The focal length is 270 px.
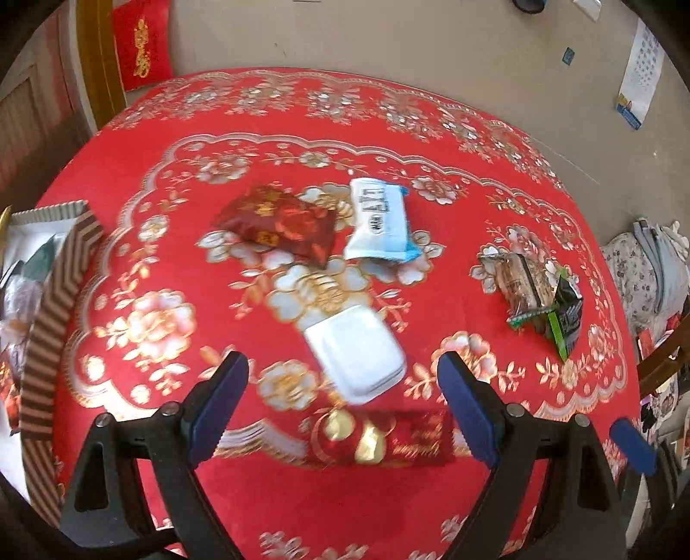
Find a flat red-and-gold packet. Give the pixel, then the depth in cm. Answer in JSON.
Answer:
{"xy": [380, 440], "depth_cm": 11.5}

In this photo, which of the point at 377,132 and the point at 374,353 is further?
the point at 377,132

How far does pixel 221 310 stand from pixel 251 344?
0.093 feet

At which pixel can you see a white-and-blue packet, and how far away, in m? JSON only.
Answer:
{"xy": [380, 220], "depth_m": 0.170}

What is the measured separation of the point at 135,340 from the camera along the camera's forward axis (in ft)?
0.41

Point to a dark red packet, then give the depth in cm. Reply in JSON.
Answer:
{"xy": [280, 224], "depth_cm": 15.8}

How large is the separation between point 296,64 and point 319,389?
55.4 centimetres

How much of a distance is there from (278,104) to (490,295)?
13.08 inches

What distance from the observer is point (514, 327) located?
174 millimetres

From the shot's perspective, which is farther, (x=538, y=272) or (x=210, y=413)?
(x=538, y=272)

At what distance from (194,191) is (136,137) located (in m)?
0.18

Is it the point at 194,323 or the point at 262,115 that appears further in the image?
the point at 262,115

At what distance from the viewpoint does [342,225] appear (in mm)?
192

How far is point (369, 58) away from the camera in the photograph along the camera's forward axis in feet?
1.22

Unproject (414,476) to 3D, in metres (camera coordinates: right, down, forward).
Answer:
(0.040, 0.107, 0.115)

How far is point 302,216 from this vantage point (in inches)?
6.59

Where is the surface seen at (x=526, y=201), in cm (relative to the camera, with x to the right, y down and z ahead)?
(23.7, -10.6, 26.9)

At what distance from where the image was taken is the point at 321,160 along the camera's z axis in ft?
0.75

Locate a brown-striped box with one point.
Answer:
(52, 328)

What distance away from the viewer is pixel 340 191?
0.21 meters

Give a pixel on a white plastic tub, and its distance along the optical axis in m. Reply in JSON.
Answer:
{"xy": [358, 353], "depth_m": 0.127}

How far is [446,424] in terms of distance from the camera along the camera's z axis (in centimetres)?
13.1
